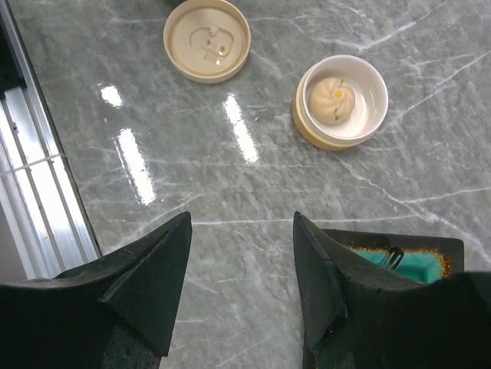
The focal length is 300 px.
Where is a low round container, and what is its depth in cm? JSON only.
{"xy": [367, 84], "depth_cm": 39.0}
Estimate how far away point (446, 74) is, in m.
0.444
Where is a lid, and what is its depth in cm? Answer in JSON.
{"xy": [207, 32], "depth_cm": 41.8}
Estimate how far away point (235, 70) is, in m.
0.407
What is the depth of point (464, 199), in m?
0.429
